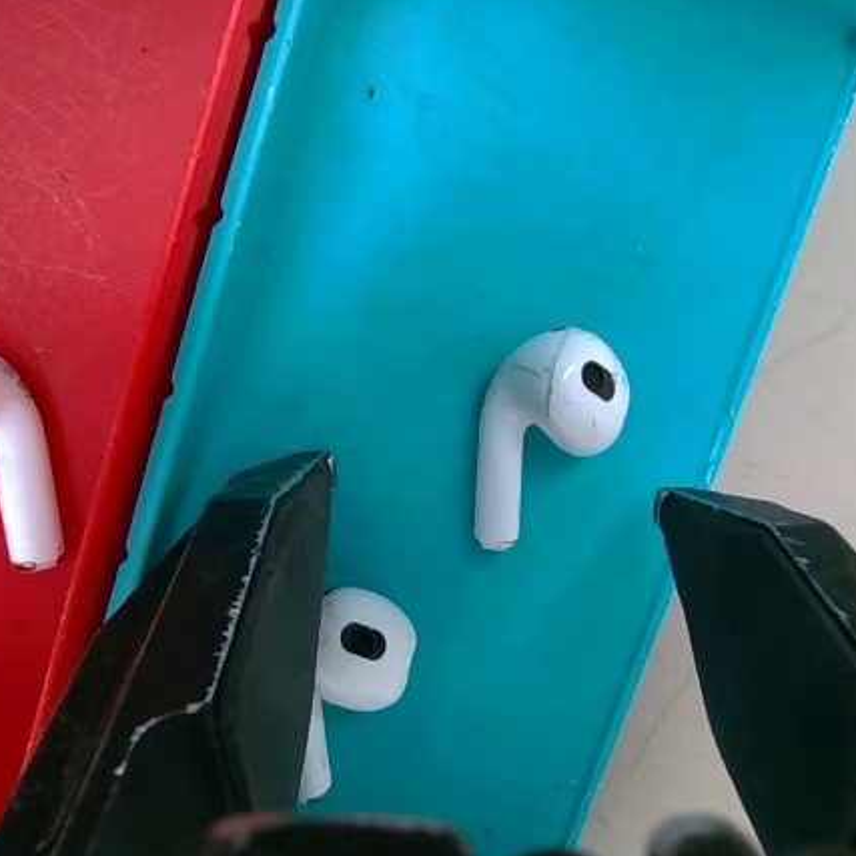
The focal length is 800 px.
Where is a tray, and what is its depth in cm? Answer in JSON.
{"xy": [413, 179], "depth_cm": 10.7}
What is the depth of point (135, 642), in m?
0.064
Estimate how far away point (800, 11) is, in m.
0.113
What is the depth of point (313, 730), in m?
0.102
